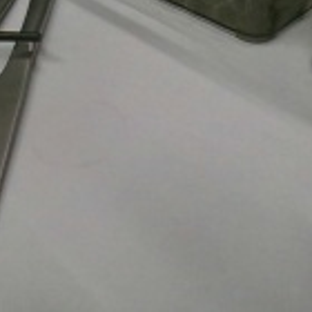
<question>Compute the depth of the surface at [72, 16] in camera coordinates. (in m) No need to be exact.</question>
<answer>The surface at [72, 16] sits about 0.25 metres away.</answer>
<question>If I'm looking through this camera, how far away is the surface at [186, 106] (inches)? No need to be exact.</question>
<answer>8 inches or so.</answer>
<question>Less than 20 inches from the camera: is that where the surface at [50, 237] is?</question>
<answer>Yes.</answer>
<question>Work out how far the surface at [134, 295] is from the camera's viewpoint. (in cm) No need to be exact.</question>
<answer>The depth is 15 centimetres.</answer>
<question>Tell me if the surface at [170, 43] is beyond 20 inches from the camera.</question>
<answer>No.</answer>
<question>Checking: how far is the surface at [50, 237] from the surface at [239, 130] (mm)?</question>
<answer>Estimated: 83 millimetres.</answer>
